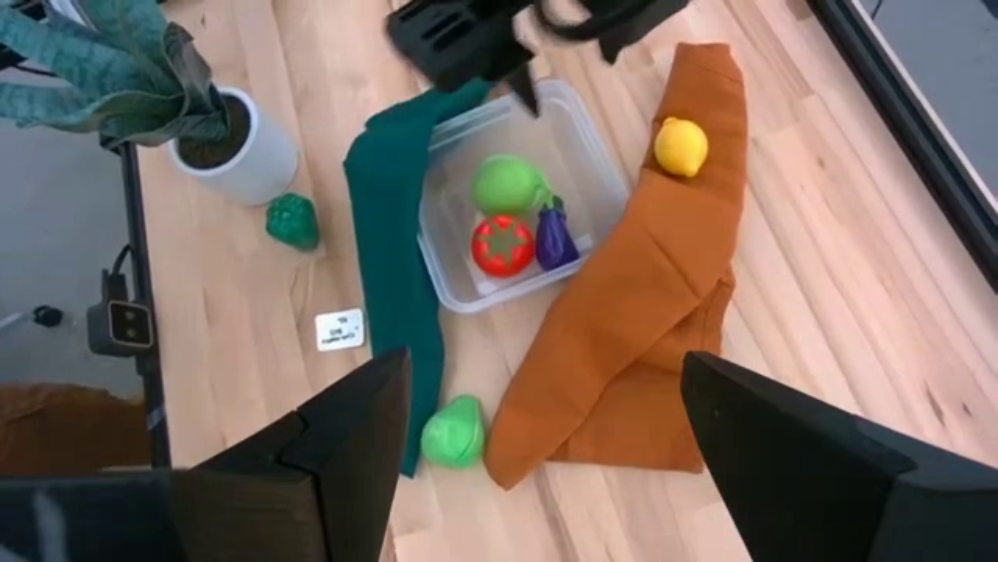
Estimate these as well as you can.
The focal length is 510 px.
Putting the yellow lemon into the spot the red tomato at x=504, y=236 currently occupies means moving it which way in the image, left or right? Left
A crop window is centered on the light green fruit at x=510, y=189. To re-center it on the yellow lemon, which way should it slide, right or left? Right
